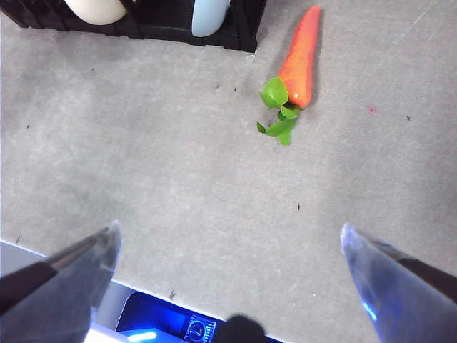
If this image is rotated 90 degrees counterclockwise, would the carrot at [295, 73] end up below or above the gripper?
above

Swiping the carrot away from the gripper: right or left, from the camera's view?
right

